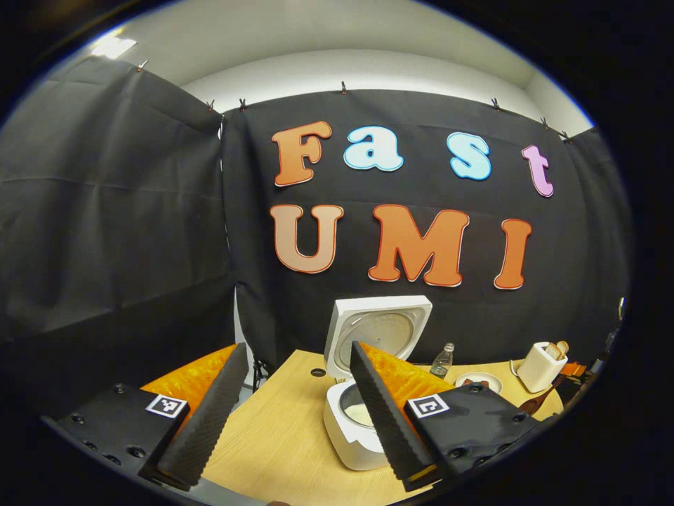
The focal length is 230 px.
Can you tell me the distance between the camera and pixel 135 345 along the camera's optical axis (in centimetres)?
42.6

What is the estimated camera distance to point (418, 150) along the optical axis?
29.59 inches

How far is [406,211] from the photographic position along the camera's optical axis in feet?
2.570

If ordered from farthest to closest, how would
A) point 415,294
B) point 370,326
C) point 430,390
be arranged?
point 415,294 > point 370,326 > point 430,390

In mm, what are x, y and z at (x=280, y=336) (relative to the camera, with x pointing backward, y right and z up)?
(-1083, -284, -502)

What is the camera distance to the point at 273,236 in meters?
0.975

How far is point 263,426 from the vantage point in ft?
1.286

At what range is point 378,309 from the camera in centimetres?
43.4

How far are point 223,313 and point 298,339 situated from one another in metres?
0.388

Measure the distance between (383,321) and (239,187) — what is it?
0.923 m

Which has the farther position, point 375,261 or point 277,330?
point 277,330

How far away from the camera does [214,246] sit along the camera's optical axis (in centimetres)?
88.7

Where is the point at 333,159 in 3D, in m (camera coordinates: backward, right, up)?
(-0.843, 0.001, 0.428)

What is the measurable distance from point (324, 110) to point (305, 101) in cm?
13.4

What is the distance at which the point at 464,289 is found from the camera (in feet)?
2.468

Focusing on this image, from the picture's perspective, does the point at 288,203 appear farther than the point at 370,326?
Yes

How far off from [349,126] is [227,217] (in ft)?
2.415
